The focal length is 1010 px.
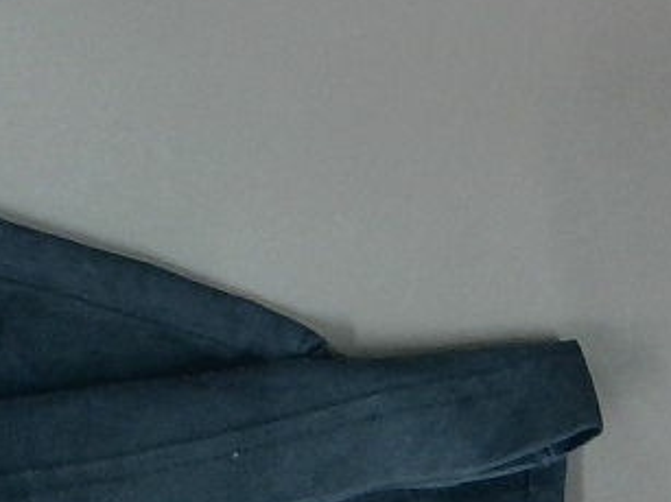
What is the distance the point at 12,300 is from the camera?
0.285 meters

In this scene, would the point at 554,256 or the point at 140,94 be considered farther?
the point at 140,94

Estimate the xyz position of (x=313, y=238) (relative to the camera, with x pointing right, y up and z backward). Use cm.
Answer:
(-0.6, 0.3, -28.1)

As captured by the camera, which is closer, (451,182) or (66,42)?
(451,182)

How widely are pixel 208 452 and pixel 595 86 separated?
5.62 inches

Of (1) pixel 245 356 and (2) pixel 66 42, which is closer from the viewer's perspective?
(1) pixel 245 356

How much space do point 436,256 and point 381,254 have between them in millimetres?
15

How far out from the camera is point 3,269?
285 millimetres

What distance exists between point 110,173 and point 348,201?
2.82 inches

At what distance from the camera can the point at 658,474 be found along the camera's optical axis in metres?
0.255

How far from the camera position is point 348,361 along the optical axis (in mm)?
270

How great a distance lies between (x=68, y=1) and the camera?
0.308 metres

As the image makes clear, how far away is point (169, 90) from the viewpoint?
0.296 m

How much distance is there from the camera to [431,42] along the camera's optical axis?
0.935 ft

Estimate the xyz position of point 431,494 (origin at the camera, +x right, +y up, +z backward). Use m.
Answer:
(0.025, -0.064, -0.267)

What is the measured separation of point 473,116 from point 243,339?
8.8 cm

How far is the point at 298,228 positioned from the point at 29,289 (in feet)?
0.258

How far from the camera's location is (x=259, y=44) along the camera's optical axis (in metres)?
0.294

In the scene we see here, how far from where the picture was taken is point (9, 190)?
0.299 m

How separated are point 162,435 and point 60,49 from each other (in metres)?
0.123

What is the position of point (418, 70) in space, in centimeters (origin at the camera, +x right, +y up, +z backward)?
(2.3, 5.1, -28.4)
